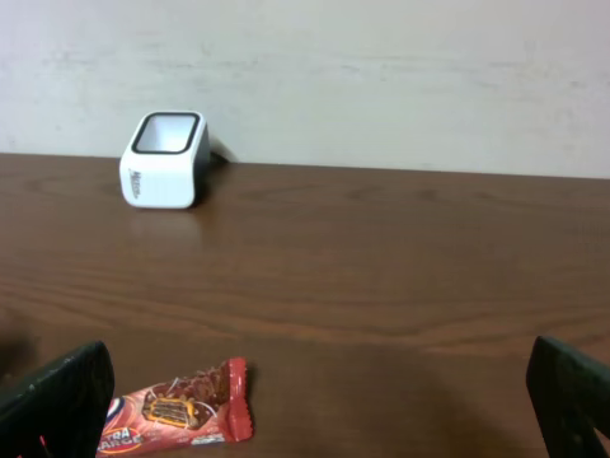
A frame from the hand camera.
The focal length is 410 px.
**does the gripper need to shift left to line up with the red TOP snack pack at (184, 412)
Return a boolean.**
True

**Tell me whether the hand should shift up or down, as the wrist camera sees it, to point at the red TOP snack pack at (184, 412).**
Down.

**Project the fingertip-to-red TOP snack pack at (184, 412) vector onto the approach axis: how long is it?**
0.105 metres.

